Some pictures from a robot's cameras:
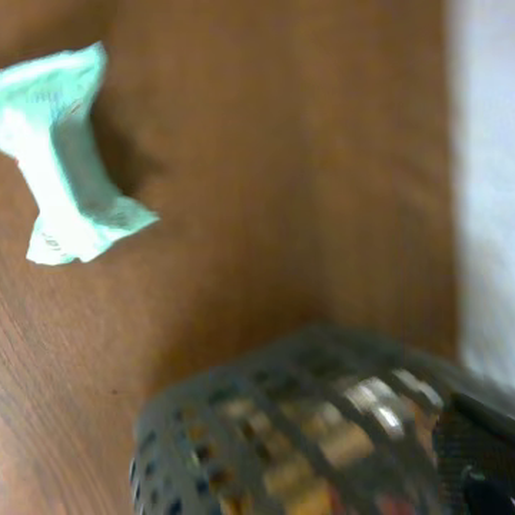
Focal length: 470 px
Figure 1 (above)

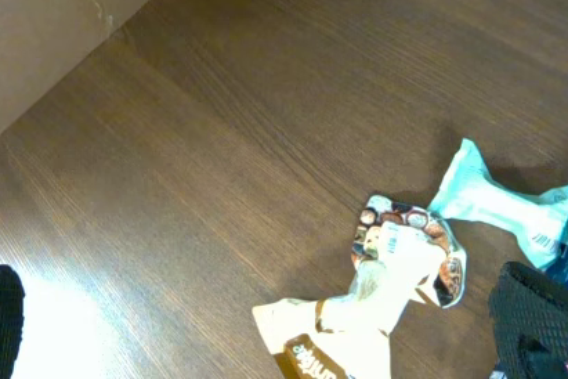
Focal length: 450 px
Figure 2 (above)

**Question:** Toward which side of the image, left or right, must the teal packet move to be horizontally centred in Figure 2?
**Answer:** Left

